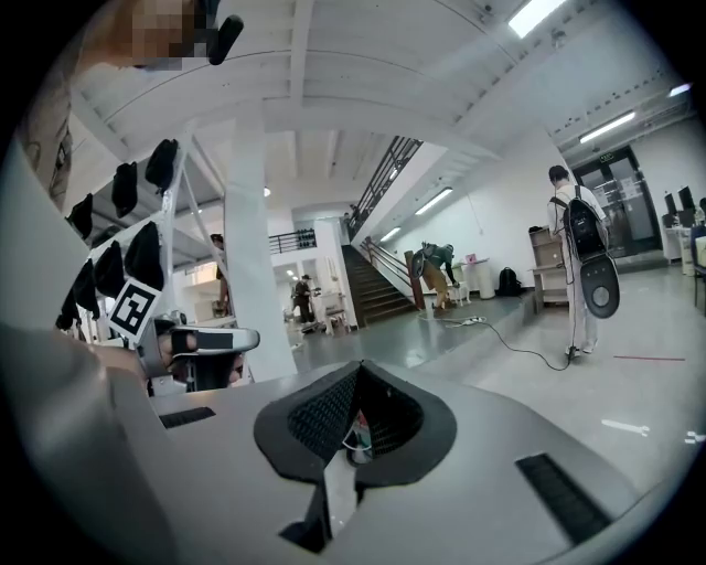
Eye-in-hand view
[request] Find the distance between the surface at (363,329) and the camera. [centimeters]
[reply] 290 centimeters
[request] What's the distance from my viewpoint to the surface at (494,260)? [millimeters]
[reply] 2810 millimeters
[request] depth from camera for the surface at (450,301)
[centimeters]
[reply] 317 centimeters
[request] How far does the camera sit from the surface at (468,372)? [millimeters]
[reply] 1337 millimeters
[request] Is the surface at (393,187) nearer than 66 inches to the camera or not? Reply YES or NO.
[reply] NO
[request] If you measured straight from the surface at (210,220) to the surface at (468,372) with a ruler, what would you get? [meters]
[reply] 9.13 meters
